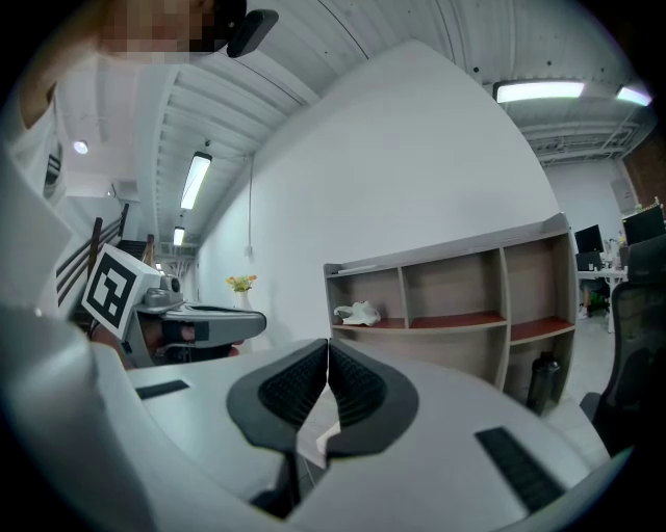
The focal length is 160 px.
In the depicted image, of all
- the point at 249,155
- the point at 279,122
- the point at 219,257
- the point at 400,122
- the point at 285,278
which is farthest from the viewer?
the point at 219,257

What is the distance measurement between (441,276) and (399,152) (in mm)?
576

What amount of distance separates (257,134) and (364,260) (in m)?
1.842

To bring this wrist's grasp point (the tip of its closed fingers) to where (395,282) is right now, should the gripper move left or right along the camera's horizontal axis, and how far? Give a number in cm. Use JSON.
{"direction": "right", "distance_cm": 26.8}

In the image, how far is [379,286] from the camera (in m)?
0.655

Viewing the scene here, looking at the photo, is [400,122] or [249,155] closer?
[400,122]

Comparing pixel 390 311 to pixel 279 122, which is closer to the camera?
pixel 390 311

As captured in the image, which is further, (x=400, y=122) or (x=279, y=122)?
(x=279, y=122)

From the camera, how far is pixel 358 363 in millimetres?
75

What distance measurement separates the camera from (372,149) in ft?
2.243

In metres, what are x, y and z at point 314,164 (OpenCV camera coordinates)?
(-0.113, -0.634, 0.923)

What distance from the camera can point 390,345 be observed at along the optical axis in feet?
1.990

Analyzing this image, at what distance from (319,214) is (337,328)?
0.616m

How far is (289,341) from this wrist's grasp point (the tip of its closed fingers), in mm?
1077

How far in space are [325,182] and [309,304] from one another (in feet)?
2.402

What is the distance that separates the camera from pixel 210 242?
2.534 m

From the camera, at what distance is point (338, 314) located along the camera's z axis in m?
0.635

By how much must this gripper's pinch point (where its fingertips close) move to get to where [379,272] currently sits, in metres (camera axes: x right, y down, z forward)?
(0.209, -0.007, 0.551)

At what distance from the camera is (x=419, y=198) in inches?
22.03

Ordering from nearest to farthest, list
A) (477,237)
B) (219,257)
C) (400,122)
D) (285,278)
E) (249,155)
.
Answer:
(477,237)
(400,122)
(285,278)
(249,155)
(219,257)

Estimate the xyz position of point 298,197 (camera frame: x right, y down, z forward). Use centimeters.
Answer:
(-23.0, -43.3, 100.3)

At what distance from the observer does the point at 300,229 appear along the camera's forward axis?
97.9cm

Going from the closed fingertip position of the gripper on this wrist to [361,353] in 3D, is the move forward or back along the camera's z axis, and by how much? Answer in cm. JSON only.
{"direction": "back", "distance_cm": 2.2}

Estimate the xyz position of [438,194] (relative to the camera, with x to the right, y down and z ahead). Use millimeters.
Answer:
(412, -261, 514)

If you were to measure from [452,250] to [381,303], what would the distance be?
35.0 cm

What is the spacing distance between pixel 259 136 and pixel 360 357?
2.135m

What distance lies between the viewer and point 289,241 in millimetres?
1038
